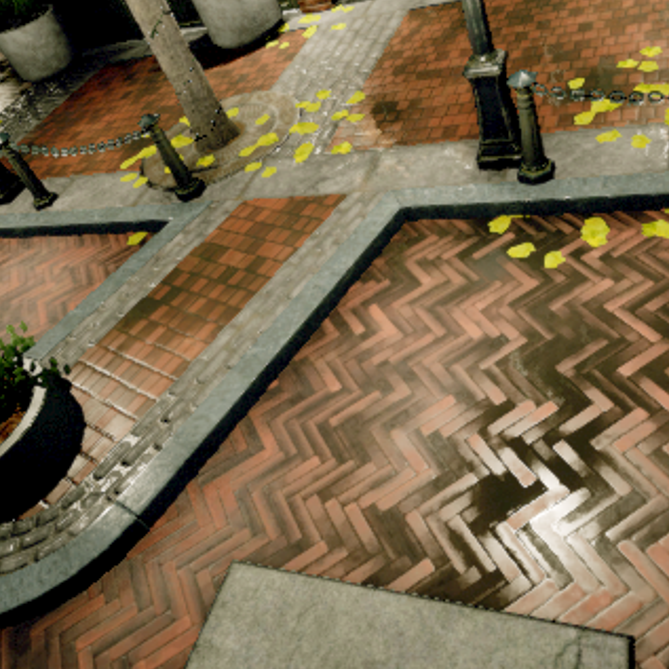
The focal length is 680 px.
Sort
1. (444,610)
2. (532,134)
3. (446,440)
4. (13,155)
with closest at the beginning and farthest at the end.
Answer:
(444,610) < (446,440) < (532,134) < (13,155)

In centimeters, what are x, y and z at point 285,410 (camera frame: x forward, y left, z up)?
(449, 30, -48)

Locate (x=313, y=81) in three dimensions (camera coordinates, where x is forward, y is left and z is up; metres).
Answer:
(7.53, 0.22, 2.90)

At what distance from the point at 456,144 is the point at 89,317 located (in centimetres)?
340

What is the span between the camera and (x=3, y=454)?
4.10 metres

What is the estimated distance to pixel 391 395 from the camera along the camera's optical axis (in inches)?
168

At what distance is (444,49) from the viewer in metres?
7.05

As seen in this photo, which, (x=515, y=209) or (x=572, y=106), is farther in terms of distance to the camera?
(x=572, y=106)

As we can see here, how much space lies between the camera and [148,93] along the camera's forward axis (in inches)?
355

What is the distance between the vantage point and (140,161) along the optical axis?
761 cm

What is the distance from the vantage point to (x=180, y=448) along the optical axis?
14.4 feet

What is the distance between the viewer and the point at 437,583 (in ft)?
11.1

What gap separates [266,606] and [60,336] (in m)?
3.12

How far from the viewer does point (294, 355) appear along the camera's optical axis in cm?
480

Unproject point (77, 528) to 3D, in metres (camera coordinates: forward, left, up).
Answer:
(4.26, 1.50, -1.13)

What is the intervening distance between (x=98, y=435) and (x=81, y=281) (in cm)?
221

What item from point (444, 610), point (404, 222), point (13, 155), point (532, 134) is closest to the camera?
point (444, 610)

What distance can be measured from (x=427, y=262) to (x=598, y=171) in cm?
144

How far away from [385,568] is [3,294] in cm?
502

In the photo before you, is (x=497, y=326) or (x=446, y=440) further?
(x=497, y=326)

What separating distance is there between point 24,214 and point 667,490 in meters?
6.90

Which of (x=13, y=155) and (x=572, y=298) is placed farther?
(x=13, y=155)

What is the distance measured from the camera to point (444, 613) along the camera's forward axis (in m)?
3.25
